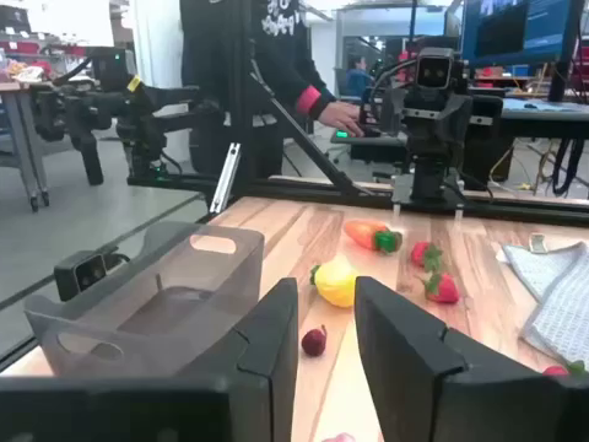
Q: nearer the camera? the spot at pixel (209, 174) or the spot at pixel (144, 349)
A: the spot at pixel (144, 349)
Q: depth from camera for the spot at pixel (108, 257)
Use millimeters.
A: about 461 mm
Q: How far away does the spot at pixel (387, 377) sit from the point where this was shot in millimeters?
A: about 81 mm
Q: Estimate the camera's range to the spot at pixel (551, 317). Use millimeters.
A: about 414 mm
